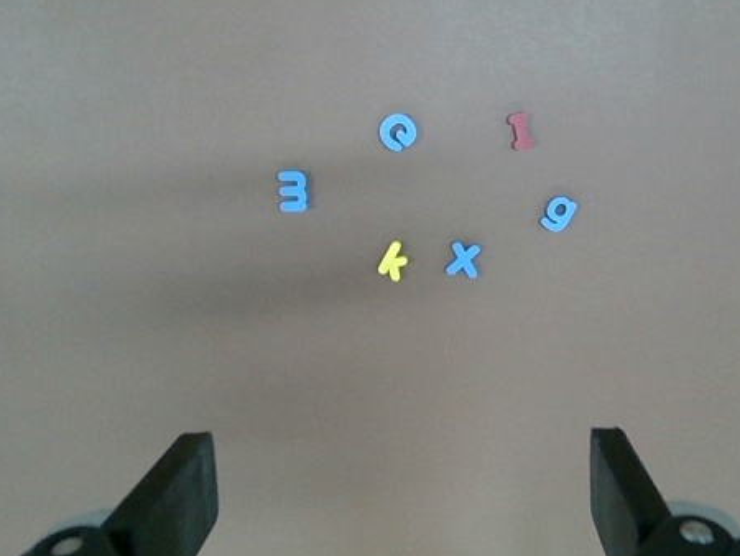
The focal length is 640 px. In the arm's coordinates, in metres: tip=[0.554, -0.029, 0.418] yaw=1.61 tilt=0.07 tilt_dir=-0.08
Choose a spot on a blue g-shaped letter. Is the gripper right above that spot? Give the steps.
Blue g-shaped letter: at (397, 127)
Going straight down, the gripper lands at: (432, 189)
Offset right in the image: about -0.031 m
Offset up in the image: about 0.057 m
Image right, in the arm's axes = (cos(yaw), sin(yaw)) = (cos(1.61), sin(1.61)) = (-0.039, 0.999)
Image up, in the arm's axes = (-sin(yaw), cos(yaw)) = (-0.999, -0.039)
Move = offset right * image right + offset up * image up = -0.031 * (-0.039, 0.999) + 0.057 * (-0.999, -0.039) = (-0.056, -0.033) m
Goal = tip + move = (0.554, -0.029) + (-0.056, -0.033) = (0.498, -0.062) m
Length of the move = sqrt((-0.056)^2 + (-0.033)^2) = 0.065 m
Lined up (within 0.02 m)? 0.065 >= 0.02, so no
